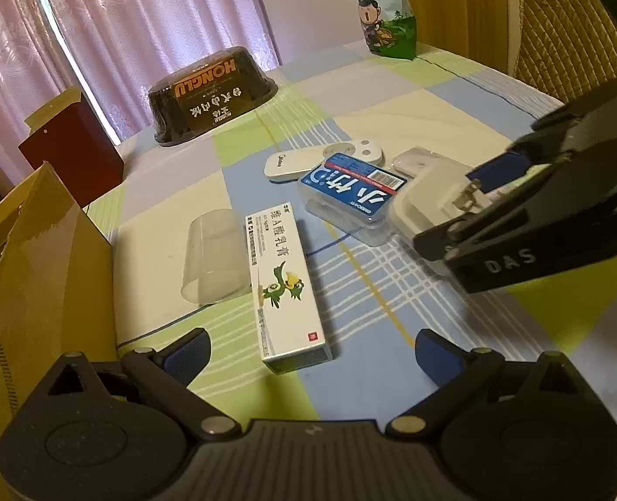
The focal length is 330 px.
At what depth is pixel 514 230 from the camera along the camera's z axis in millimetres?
90

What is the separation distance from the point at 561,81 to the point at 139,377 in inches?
38.19

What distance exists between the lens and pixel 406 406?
162mm

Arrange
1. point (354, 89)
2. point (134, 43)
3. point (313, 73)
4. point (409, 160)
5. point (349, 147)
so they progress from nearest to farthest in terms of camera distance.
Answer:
1. point (409, 160)
2. point (349, 147)
3. point (354, 89)
4. point (313, 73)
5. point (134, 43)

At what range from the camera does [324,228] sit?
0.27 metres

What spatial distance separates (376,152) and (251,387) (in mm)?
230

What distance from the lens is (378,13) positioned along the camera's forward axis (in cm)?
42.0

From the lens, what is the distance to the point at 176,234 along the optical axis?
307 millimetres

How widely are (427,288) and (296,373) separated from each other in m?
0.10

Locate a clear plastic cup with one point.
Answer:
(212, 256)

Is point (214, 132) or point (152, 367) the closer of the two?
point (152, 367)

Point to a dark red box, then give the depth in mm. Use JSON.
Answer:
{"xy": [73, 149], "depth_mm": 346}

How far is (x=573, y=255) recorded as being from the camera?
2.87 inches

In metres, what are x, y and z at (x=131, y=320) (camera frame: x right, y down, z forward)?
(-0.154, 0.061, 0.250)

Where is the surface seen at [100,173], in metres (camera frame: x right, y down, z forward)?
(-0.303, -0.112, 0.394)

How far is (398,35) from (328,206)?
15.35 inches

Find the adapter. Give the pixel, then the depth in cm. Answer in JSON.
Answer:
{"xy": [426, 201], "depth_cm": 18.5}

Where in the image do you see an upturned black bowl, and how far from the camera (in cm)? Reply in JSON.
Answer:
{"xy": [212, 92], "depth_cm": 41.9}

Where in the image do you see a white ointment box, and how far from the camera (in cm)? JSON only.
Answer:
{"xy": [284, 280], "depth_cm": 20.8}

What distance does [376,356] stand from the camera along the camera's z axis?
18.6 cm

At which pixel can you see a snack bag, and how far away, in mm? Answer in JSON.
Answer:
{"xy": [387, 18], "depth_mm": 416}

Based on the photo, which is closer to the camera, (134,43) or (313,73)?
(313,73)

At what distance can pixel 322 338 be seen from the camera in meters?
0.18
